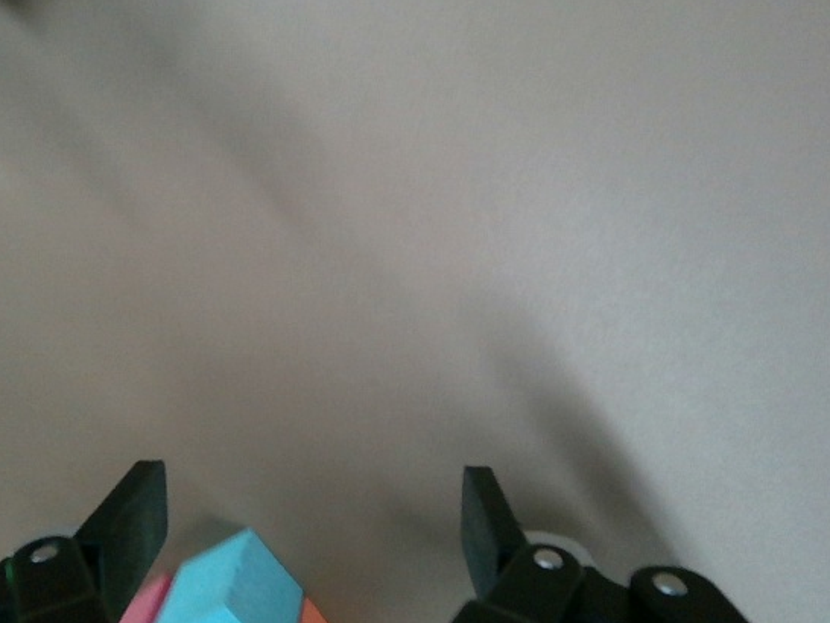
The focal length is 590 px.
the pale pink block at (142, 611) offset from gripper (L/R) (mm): left by 123
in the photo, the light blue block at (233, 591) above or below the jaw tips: below
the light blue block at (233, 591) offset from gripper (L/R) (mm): left by 56
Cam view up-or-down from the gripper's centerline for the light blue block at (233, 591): down
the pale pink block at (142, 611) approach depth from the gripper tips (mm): 192
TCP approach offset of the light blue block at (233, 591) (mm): 154
